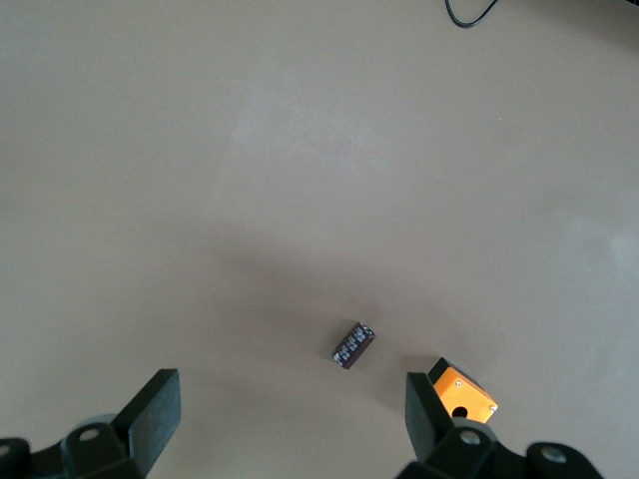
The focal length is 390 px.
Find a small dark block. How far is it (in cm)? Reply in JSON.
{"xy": [354, 345], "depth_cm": 52.3}
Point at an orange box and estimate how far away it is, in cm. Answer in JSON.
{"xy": [469, 395], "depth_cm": 50.0}
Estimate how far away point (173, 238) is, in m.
0.53
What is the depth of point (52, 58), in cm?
49.4
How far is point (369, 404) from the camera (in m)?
0.56
